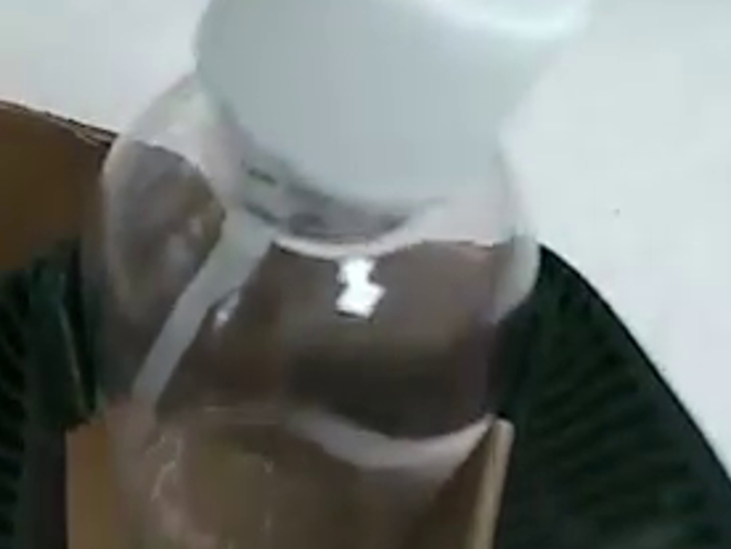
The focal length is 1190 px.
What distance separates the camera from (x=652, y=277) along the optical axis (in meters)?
0.211

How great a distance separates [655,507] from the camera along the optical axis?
9.6cm

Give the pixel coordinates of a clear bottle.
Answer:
(321,354)

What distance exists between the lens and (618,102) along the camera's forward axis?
22.9 cm

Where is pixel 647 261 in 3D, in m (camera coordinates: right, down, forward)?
(0.049, -0.003, 0.212)

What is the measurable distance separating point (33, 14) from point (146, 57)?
2.5 cm

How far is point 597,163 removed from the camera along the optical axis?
0.727 feet

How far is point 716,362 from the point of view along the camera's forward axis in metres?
0.204

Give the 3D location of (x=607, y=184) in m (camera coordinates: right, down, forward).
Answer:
(0.044, -0.016, 0.219)

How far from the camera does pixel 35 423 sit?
108mm

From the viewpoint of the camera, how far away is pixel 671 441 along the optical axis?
0.338 ft

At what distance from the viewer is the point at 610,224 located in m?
0.215
